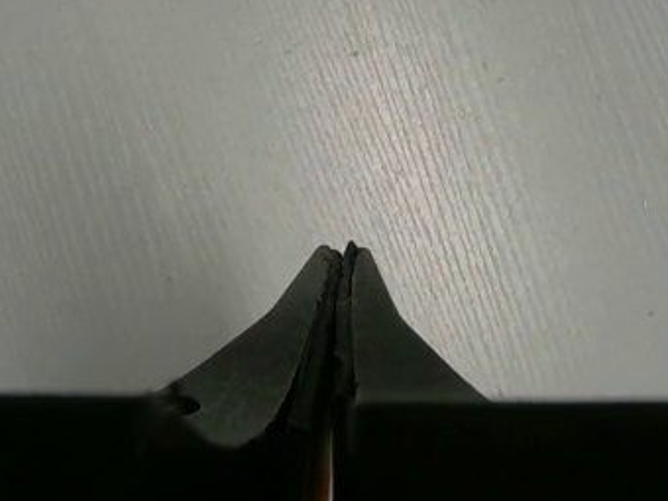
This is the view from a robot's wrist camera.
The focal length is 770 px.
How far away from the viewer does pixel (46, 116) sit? About 29.0 cm.
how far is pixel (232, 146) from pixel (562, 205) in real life About 13.1 cm apart.
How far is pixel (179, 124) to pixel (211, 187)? About 2.7 cm.
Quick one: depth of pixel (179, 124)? Estimated at 29.2 cm.
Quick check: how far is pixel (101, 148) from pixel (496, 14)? The distance is about 16.2 cm.
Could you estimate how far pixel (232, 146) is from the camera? It's about 29.3 cm away.
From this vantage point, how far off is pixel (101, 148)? Roughly 29.0 cm from the viewpoint.
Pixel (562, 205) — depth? Pixel (562, 205) sits about 29.9 cm away.
